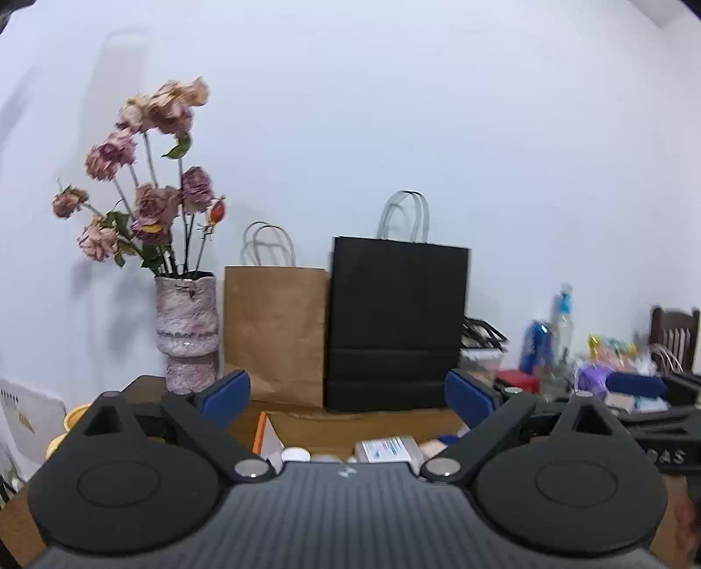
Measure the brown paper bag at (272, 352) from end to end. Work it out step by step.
Actual size ≈ 26.7 cm
Edges: (270, 402), (277, 266)
Size in pixels = √((277 - 270)² + (402 - 266)²) = 136 px
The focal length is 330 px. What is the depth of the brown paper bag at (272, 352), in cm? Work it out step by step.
Distance = focal length · actual size / size in pixels = 330 · 26.7 / 136 = 64.8 cm
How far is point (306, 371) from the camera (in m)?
0.61
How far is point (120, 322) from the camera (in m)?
0.64
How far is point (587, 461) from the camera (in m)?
0.05
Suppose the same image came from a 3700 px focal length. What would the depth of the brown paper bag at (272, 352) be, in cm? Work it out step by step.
Distance = focal length · actual size / size in pixels = 3700 · 26.7 / 136 = 726.4 cm
